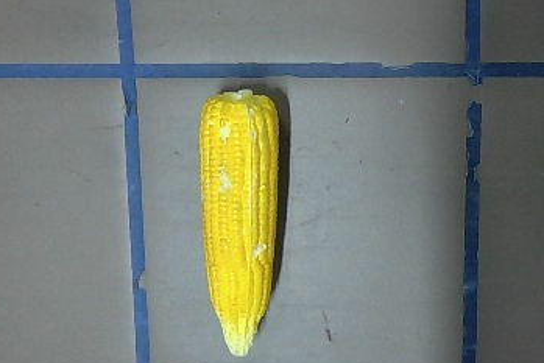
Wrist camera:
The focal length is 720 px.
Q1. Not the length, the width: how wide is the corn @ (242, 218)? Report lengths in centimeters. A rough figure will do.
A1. around 5 cm

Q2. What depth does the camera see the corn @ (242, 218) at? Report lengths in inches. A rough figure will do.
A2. around 19 in

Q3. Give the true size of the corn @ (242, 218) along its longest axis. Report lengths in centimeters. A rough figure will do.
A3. around 19 cm

